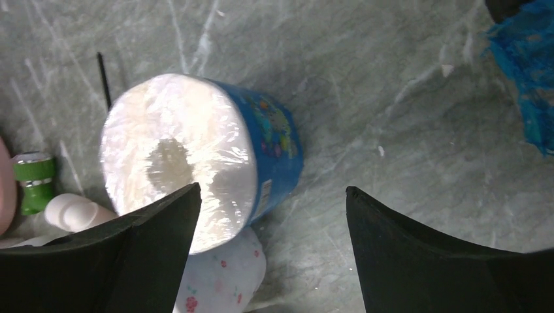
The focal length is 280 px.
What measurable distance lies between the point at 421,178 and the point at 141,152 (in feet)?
0.657

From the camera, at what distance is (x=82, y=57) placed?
0.318 meters

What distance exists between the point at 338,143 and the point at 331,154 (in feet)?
0.037

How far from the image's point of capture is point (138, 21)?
0.287 meters

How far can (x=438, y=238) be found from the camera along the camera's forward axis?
0.080 metres

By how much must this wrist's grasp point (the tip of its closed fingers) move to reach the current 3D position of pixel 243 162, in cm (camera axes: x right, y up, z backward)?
(-1.5, 1.5, -0.3)

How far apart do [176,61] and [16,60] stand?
0.800 ft

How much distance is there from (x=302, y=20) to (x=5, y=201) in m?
0.423

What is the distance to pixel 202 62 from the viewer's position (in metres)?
0.269

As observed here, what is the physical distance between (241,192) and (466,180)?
16.8 centimetres

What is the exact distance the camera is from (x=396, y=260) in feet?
0.271

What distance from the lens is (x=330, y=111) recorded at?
0.772 feet

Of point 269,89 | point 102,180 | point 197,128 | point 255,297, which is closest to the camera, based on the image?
point 197,128

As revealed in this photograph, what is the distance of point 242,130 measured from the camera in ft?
0.494

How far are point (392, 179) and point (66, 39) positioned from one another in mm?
381

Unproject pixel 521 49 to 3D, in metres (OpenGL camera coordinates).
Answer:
(0.100, 0.044, -0.117)

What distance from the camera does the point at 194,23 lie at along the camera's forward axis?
0.875ft

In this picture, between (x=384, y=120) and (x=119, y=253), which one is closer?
(x=119, y=253)

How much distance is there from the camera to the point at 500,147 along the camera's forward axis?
19.9cm

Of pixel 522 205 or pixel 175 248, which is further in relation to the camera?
pixel 522 205

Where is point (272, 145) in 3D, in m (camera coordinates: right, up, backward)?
(-0.006, 0.006, -0.178)

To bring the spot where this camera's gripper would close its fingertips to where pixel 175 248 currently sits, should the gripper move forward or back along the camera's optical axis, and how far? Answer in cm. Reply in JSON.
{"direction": "back", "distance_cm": 3.4}

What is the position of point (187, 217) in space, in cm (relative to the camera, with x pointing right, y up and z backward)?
(-4.4, -2.9, -13.1)

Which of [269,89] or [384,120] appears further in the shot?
[269,89]

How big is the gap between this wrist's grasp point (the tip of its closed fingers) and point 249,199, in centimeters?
1.4

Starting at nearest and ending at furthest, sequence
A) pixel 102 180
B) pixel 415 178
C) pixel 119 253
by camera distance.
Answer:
pixel 119 253, pixel 415 178, pixel 102 180

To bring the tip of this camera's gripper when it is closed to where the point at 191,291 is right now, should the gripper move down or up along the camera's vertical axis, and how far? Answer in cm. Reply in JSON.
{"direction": "down", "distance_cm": 6.9}
